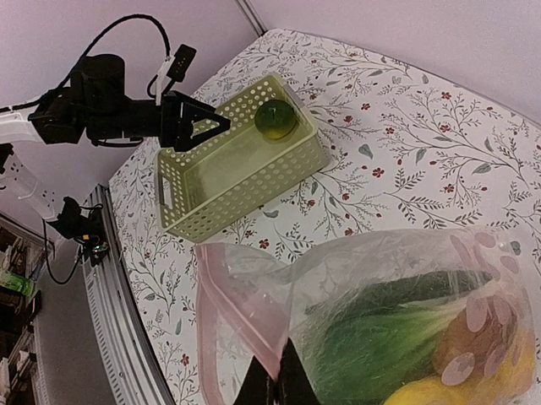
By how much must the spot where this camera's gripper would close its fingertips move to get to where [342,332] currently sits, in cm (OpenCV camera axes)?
(6.7, 7.5, 15.9)

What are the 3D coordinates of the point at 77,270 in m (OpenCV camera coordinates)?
(-0.541, 0.194, 0.661)

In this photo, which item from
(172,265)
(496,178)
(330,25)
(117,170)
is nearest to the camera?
(496,178)

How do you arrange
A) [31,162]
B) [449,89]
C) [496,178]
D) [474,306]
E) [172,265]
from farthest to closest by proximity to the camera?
[31,162], [172,265], [449,89], [496,178], [474,306]

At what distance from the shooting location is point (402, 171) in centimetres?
38.3

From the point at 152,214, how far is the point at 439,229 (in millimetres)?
550

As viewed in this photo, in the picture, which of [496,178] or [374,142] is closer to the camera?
[496,178]

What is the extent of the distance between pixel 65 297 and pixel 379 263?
80.4 centimetres

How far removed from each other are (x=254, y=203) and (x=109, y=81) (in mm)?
279

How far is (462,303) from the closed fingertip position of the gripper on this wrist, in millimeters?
224

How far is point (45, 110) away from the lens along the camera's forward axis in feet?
0.997

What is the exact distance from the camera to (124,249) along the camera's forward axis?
0.595 m

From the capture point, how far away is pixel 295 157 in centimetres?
40.8

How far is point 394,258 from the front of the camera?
0.312m

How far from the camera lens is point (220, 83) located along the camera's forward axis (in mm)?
743

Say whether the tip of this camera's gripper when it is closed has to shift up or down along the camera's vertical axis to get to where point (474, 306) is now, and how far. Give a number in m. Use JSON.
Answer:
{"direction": "down", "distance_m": 0.047}

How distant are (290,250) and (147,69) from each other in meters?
0.674

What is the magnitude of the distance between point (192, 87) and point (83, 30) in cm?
38.7

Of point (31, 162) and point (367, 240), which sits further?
point (31, 162)

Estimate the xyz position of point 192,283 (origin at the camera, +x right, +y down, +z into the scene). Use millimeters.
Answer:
(-134, 139, 461)

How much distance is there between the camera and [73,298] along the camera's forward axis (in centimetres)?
61.8

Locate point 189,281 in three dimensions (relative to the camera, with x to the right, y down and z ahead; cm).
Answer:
(-13.9, 13.8, 46.5)

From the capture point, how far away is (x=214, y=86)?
75.5cm

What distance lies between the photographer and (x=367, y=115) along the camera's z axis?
0.461 metres

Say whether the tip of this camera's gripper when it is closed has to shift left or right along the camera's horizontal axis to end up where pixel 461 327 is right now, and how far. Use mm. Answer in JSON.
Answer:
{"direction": "right", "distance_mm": 166}

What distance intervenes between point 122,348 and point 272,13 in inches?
36.46
